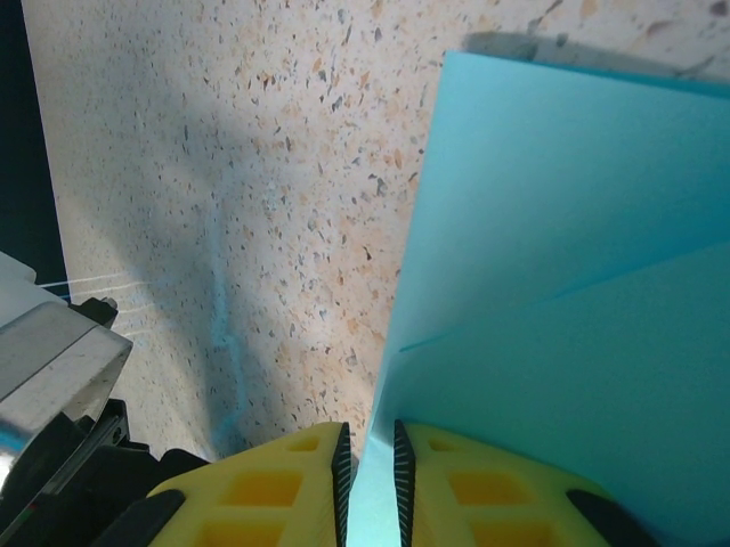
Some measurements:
Question: Find the distance between the point at (335, 135) and the camera. I need it in inches. Answer in JSON.
Answer: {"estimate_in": 4.0}

Question: How much deeper does the point at (227, 168) sit in the image than the point at (446, 432) (inches)? Answer in JSON.
Answer: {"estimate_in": 2.5}

Question: Estimate the extra distance from the camera to the point at (38, 231) compared with the point at (621, 399). I need it in inches. Answer in JSON.
Answer: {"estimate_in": 17.7}

Question: How far does the point at (396, 48) lie from the point of view of this shot (inches)? Answer in JSON.
Answer: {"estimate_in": 3.3}

Question: How far into the scene is the point at (280, 468), counting from the camera (inches)? Answer in JSON.
Answer: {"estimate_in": 2.7}

Question: The point at (38, 231) from the point at (621, 399), distance (inches)? Answer in JSON.
Answer: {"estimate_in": 24.2}

